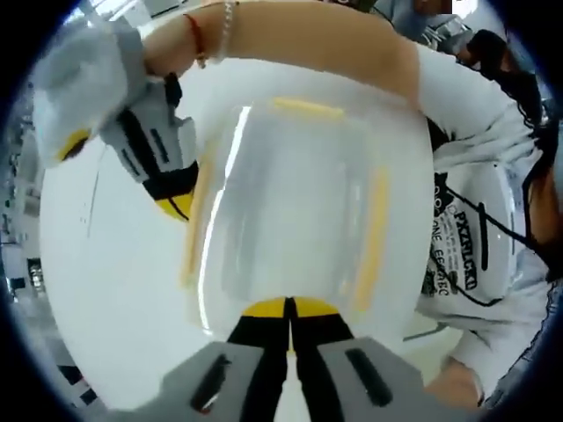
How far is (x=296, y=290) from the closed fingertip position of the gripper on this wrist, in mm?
73

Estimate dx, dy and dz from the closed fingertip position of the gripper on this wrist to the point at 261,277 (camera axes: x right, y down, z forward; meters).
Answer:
(-0.023, 0.021, 0.062)

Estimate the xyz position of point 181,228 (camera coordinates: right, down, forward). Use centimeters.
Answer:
(-12.0, 2.1, 18.8)

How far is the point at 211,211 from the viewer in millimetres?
192

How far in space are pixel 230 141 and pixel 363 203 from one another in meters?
0.171

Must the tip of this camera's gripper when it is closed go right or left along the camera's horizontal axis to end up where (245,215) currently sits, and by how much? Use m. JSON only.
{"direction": "left", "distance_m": 0.040}

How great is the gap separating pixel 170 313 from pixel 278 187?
21.1 centimetres

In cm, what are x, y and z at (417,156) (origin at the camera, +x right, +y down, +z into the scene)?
(19.0, -7.7, 21.2)

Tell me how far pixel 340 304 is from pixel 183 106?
1.086ft

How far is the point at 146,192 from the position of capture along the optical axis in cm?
19.1

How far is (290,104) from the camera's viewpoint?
20.9cm

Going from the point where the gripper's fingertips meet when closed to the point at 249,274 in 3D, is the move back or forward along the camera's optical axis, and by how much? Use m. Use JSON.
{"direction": "forward", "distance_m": 0.062}

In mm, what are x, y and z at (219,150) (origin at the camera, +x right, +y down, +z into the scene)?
(-78, -69, 199)

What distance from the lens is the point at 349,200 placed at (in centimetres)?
19.9

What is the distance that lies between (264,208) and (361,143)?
14.2cm

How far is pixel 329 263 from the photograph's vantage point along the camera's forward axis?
0.191 metres

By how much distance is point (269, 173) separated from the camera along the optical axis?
0.651 ft

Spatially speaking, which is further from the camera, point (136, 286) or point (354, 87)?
point (354, 87)

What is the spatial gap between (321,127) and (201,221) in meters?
0.179

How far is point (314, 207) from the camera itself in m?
0.197

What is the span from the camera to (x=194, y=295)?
180mm

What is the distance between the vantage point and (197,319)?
177mm

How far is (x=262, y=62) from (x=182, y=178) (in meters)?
0.229

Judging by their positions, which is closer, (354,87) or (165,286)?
(165,286)
